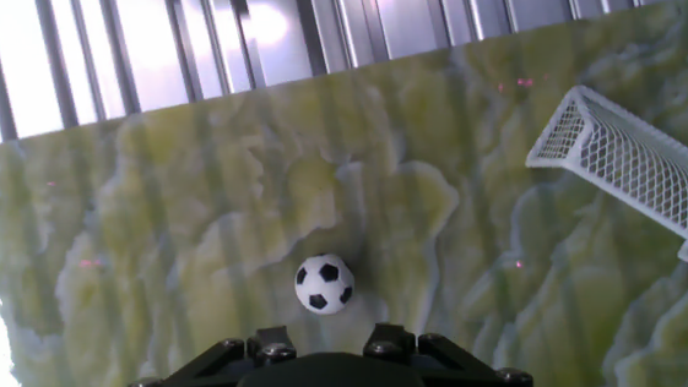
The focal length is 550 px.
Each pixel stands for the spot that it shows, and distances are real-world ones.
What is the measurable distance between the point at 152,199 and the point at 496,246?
218 mm

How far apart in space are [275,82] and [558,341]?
240 mm

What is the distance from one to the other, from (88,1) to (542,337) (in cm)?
35.4

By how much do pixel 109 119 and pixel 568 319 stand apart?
1.027 ft

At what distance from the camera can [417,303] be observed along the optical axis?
35.0 centimetres

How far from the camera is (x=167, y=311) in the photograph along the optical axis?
0.35 metres

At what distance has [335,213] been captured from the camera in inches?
13.72

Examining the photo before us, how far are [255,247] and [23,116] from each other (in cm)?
16.8

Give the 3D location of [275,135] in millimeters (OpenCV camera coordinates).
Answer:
(-43, -37, 347)

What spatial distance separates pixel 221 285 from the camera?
35.0 centimetres

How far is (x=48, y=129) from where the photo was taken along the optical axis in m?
0.35

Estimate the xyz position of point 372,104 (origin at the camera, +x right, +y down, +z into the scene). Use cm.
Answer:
(1.8, -5.6, 34.7)

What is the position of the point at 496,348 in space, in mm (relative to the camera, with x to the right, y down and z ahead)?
(95, 97, 351)

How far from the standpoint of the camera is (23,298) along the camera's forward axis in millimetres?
350

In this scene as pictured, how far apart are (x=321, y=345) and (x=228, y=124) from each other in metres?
0.15

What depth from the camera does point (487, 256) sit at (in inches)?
13.74

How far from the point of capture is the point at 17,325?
35.0cm

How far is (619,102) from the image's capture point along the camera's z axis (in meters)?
0.35
